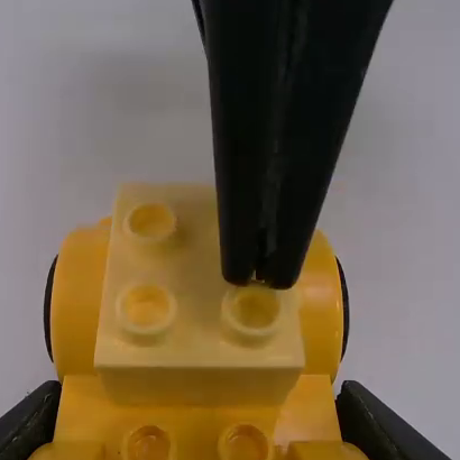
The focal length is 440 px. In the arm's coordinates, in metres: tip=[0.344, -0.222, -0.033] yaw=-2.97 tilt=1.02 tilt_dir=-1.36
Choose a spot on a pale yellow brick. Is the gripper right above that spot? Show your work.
Pale yellow brick: pixel (190, 263)
Going straight down, the gripper lands at: (195, 409)
Gap right in the picture: about 0.002 m
Gap up in the picture: about 0.015 m
Picture right, in the arm's axes = (cos(yaw), sin(yaw)) = (cos(-2.97), sin(-2.97)) = (-0.985, -0.171)
Picture up, in the arm's axes = (-sin(yaw), cos(yaw)) = (0.171, -0.985)
Move = gap right * picture right + gap up * picture up = 0.002 * (-0.985, -0.171) + 0.015 * (0.171, -0.985) = (0.001, -0.015) m
Goal = tip + move = (0.344, -0.222) + (0.001, -0.015) = (0.345, -0.237) m
Distance to move = sqrt(0.001^2 + (-0.015)^2) = 0.015 m
Lined up (within 0.02 m)? 0.015 < 0.02, so yes
